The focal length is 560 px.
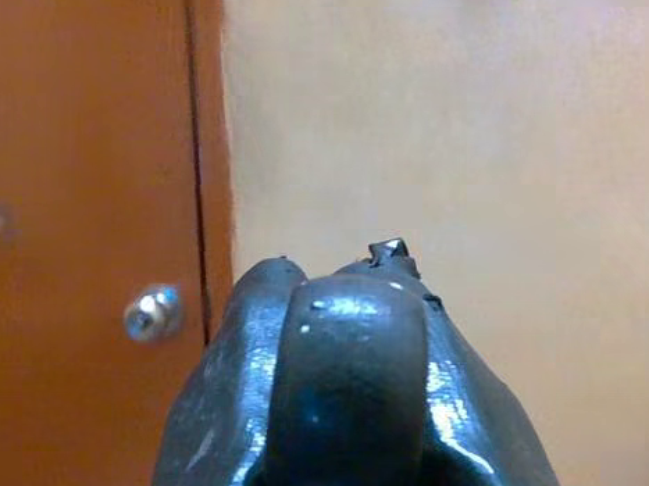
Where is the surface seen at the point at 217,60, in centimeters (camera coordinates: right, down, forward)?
(-12.6, -21.5, 65.8)

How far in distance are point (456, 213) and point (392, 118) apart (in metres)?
0.13

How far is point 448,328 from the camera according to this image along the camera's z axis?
0.07m

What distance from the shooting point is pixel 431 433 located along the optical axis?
2.41 inches

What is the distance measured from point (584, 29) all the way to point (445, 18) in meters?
0.15

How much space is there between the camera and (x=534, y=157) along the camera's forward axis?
0.64 m

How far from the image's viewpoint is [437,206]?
2.126 feet

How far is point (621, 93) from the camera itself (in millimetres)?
624

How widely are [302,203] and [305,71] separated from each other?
153 mm

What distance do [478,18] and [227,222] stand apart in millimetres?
363

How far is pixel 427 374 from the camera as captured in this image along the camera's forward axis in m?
0.06

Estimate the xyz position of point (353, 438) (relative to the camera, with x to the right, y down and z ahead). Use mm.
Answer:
(3, 20, 58)

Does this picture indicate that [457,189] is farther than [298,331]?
Yes

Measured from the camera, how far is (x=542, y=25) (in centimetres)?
62.0

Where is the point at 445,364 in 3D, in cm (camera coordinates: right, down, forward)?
(1.4, 1.4, 6.7)

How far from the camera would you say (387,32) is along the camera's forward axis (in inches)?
24.97

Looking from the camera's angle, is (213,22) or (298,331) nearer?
(298,331)

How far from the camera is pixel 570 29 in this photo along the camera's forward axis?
0.62 m

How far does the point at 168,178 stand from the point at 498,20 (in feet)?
1.36

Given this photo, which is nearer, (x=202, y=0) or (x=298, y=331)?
(x=298, y=331)

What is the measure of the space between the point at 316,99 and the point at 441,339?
24.22 inches
